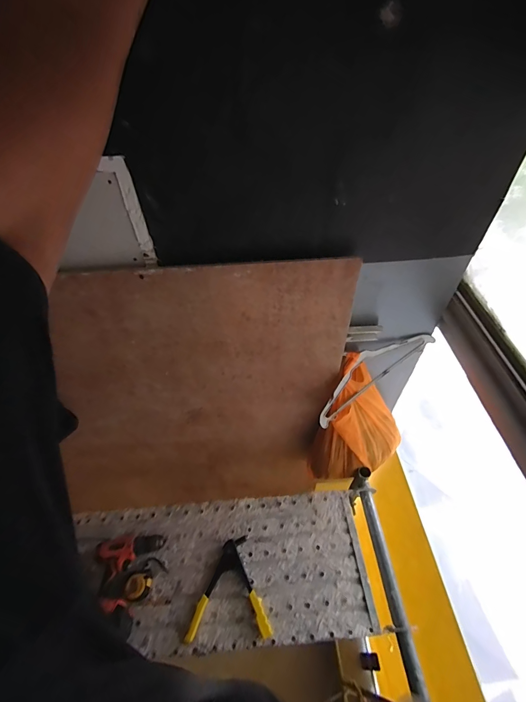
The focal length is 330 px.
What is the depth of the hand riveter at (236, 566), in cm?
94.0
